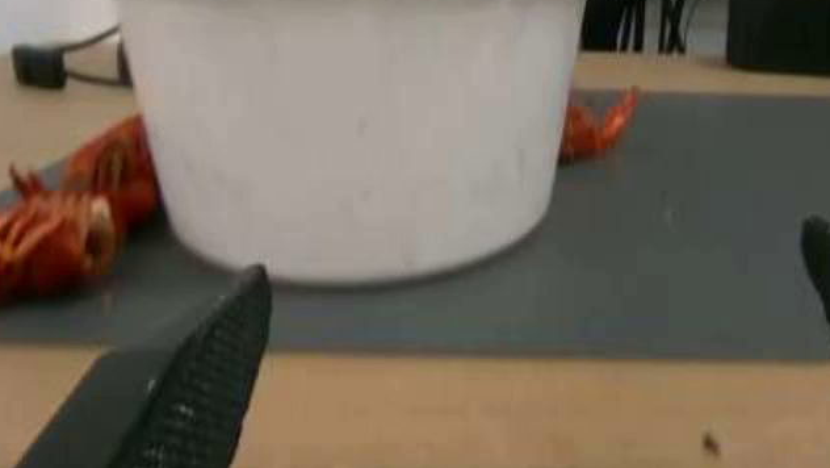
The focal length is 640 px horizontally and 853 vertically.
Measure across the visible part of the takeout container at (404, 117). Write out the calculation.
Actual span ≈ 17.1 cm
Opposite edges: (143, 113), (562, 120)
Span in the image = √((562 - 143)² + (120 - 113)²) = 419 px
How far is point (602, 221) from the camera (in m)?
0.32
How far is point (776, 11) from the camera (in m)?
0.69
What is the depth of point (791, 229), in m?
0.31
